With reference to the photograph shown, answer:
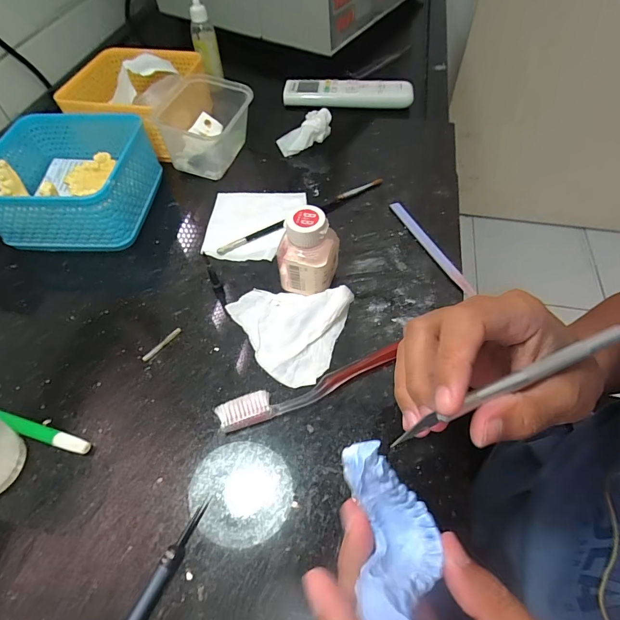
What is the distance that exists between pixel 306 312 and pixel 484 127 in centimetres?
113.1

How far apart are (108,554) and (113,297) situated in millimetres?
193

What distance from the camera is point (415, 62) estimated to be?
1.975 ft

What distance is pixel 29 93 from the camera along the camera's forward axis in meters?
0.537

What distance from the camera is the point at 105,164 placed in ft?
1.204

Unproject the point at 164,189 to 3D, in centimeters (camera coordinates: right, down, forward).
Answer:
(-16.0, -13.2, 41.3)

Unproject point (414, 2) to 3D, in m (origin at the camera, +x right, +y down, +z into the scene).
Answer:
(0.200, -0.586, 0.716)

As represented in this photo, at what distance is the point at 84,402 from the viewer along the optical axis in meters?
0.273

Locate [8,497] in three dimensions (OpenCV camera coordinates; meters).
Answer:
(-0.192, 0.119, 0.240)

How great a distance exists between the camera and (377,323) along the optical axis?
304 millimetres

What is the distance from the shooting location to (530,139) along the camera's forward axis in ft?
4.011

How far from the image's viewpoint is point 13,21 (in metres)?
0.864

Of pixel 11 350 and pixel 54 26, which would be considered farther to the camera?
pixel 54 26

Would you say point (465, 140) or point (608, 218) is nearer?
point (465, 140)

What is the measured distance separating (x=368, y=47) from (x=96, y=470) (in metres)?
0.702

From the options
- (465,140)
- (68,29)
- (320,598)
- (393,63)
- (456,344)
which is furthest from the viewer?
(465,140)

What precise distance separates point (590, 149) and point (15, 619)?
1.703 metres

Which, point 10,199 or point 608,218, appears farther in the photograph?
point 608,218

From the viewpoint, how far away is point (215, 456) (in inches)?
9.80

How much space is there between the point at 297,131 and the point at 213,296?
0.221m

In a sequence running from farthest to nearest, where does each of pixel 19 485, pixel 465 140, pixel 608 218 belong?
pixel 608 218 → pixel 465 140 → pixel 19 485

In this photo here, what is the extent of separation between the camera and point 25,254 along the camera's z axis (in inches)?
14.03

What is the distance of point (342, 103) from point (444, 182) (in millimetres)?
220
